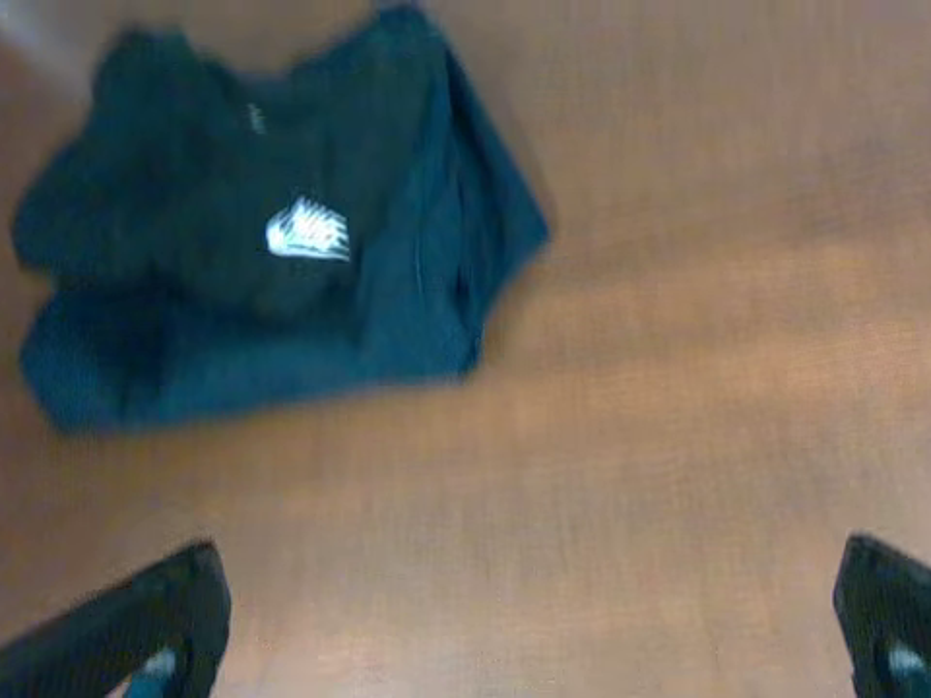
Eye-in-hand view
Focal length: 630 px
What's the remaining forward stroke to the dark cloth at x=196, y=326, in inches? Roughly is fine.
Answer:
About 9 in along the axis.
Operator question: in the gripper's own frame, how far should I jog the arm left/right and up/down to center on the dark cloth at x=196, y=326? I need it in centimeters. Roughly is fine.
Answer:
Shift 18 cm left and 6 cm down.
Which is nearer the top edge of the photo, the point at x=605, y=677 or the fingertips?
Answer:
The fingertips are closer to the top edge than the point at x=605, y=677.
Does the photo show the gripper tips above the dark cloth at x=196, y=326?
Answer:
No.
